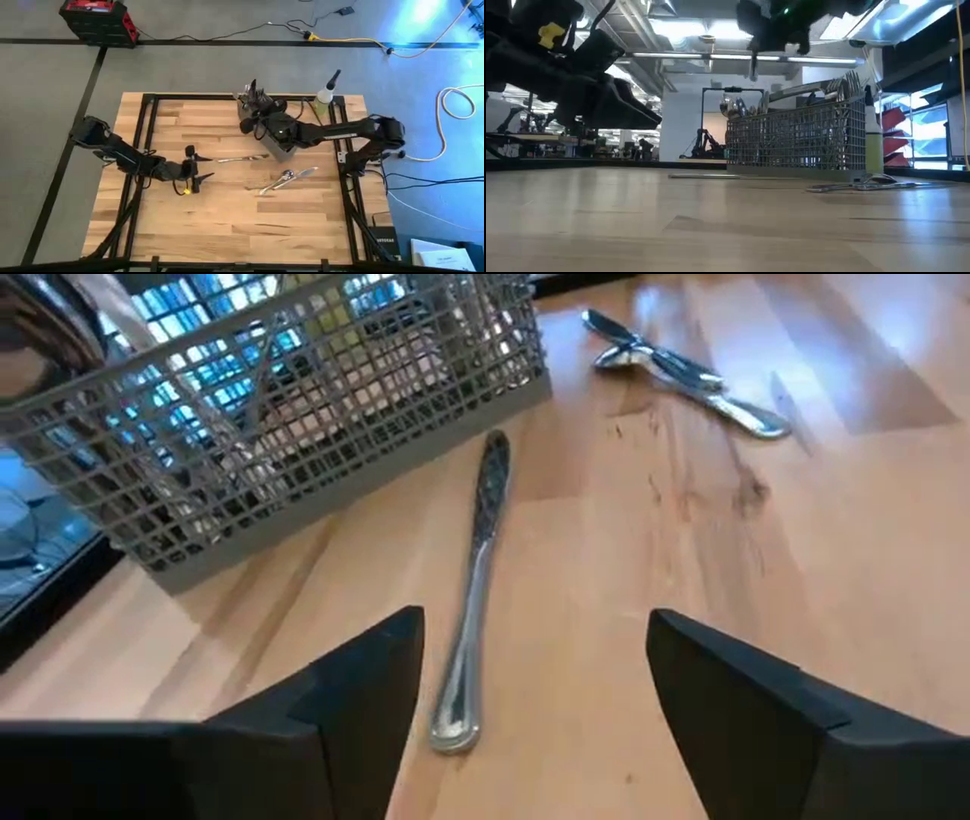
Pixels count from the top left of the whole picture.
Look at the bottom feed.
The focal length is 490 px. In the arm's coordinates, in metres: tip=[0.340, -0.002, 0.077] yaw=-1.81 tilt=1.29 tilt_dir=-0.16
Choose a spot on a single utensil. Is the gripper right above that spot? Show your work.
Single utensil: at (472, 601)
Spot straight below the gripper: (593, 812)
Offset right in the image ≈ -0.041 m
Offset up in the image ≈ 0.101 m
Image right, in the arm's axes = (cos(yaw), sin(yaw)) = (cos(-1.81), sin(-1.81)) = (-0.237, -0.972)
Image up, in the arm's axes = (-sin(yaw), cos(yaw)) = (0.972, -0.237)
Move = offset right × image right + offset up × image up = -0.041 × (-0.237, -0.972) + 0.101 × (0.972, -0.237) = (0.108, 0.016) m
New position = tip + move = (0.340, -0.002) + (0.108, 0.016) = (0.448, 0.014) m
Length of the move = √(0.108² + 0.016²) = 0.109 m
Lined up (within 0.02 m)? 0.109 ≥ 0.02, so no
